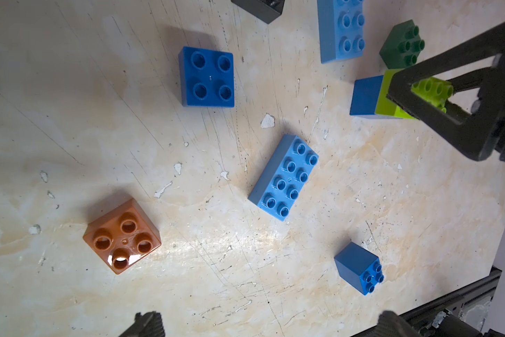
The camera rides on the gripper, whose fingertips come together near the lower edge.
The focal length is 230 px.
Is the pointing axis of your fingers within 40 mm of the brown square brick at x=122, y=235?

no

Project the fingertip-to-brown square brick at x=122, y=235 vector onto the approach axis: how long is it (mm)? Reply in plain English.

The approach depth from the fingertips to the brown square brick at x=122, y=235 is about 55 mm.

